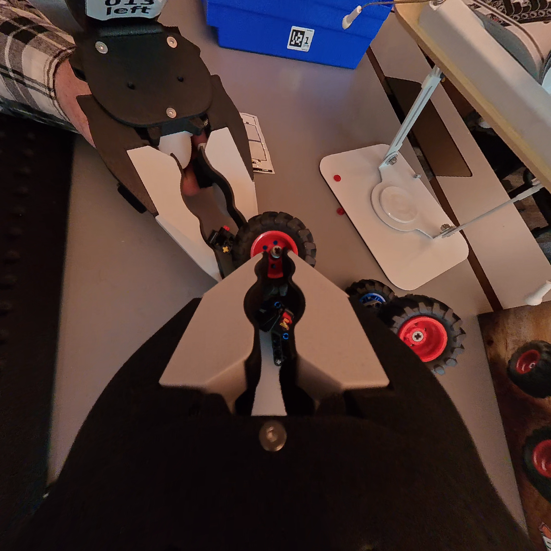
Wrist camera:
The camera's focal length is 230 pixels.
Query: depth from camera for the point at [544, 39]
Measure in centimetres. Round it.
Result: About 15 centimetres
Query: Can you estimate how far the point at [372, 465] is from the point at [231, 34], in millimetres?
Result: About 533 millimetres
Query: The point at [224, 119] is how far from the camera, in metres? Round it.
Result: About 0.17 metres
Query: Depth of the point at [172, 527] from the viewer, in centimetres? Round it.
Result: About 4 centimetres
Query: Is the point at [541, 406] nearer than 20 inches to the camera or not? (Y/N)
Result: Y
